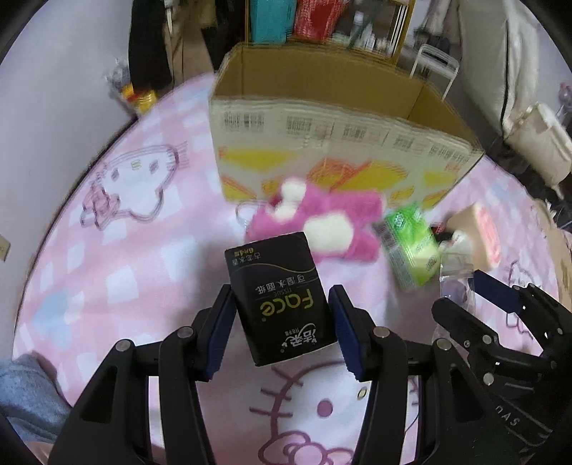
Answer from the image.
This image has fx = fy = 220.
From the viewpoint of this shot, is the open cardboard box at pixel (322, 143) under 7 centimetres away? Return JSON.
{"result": false}
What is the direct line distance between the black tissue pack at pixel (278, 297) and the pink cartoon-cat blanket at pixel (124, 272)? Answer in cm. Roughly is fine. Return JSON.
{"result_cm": 16}
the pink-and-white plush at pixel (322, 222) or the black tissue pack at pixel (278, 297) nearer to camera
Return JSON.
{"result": "black tissue pack"}
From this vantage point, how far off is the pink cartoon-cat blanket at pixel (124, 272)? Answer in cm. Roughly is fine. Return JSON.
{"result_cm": 17}
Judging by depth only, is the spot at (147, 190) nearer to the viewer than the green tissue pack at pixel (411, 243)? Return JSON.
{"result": false}
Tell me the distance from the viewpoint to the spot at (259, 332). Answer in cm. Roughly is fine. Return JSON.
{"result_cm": 10}
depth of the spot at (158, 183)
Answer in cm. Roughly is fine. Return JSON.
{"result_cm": 22}
